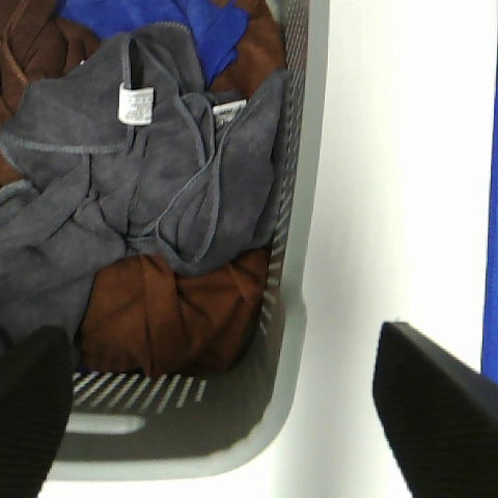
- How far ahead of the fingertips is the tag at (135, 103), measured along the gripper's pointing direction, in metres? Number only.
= 0.269
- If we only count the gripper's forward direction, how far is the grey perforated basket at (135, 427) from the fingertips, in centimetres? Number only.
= 11.0
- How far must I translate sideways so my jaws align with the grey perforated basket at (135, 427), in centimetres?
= left: 4.3
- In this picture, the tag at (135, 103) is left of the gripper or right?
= left
